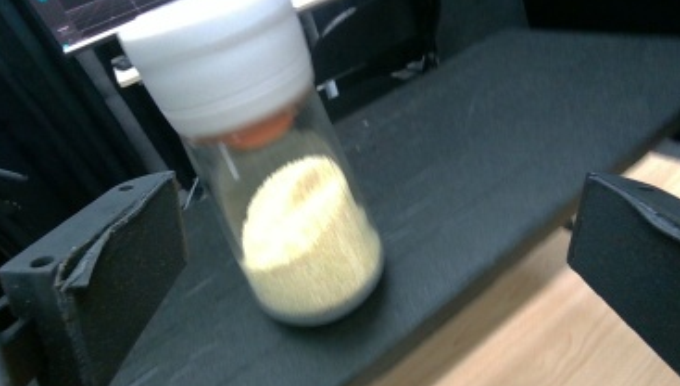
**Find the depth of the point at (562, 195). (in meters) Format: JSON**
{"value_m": 0.19}

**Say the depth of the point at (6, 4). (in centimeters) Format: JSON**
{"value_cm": 176}

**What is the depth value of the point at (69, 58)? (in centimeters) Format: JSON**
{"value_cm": 194}

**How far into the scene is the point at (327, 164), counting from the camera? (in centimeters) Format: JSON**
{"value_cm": 15}

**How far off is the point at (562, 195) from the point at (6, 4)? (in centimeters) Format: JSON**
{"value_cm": 238}

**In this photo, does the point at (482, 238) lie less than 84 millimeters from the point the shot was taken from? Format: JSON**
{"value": false}

